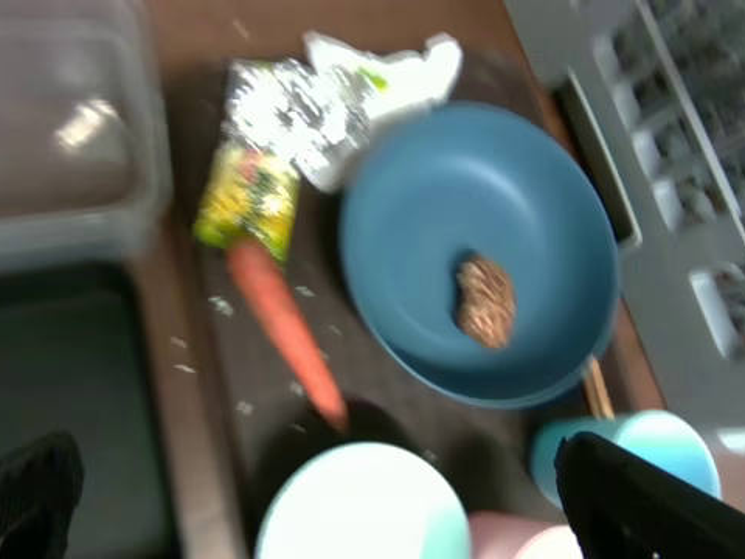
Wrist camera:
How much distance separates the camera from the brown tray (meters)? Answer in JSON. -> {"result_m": 0.345}
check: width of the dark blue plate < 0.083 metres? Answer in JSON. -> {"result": false}
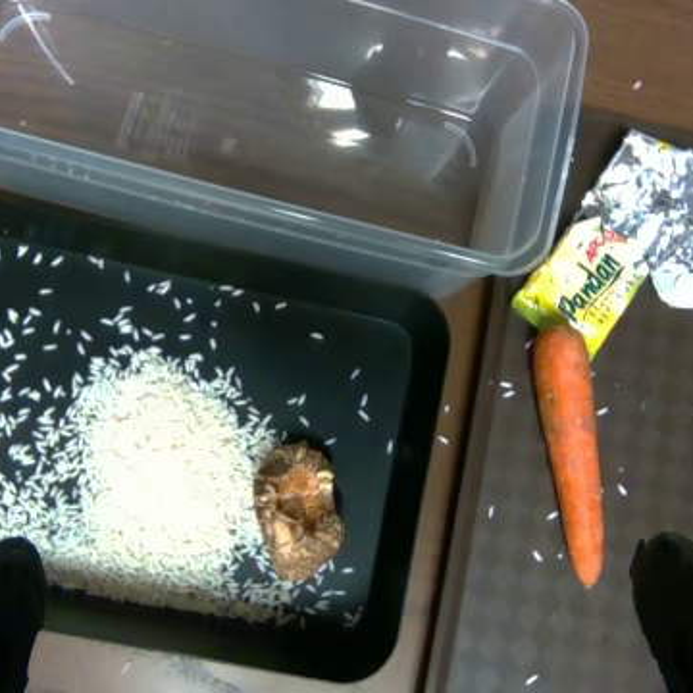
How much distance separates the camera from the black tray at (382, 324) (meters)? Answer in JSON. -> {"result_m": 0.342}
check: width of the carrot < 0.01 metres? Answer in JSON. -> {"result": false}
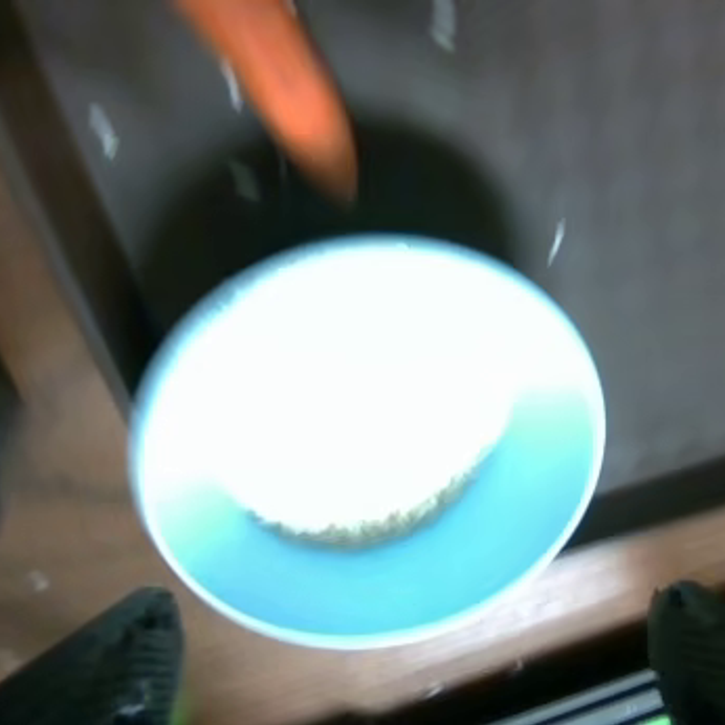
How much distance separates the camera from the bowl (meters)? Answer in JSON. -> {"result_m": 0.211}
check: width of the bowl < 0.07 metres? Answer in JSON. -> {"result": false}
